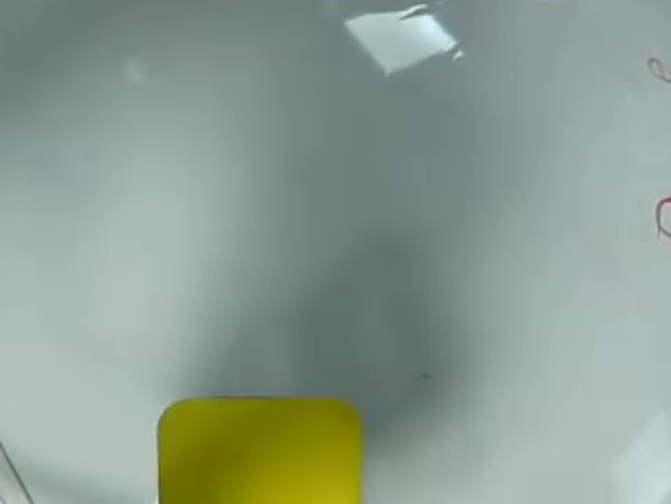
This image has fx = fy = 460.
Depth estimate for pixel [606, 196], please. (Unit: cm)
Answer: 21.0 cm
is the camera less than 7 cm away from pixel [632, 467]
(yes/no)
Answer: No
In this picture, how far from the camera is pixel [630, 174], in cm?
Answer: 21.8 cm
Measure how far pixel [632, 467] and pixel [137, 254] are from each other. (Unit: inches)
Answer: 9.8 in
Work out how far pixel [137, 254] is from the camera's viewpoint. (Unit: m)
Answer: 0.164 m
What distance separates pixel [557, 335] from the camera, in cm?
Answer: 18.6 cm
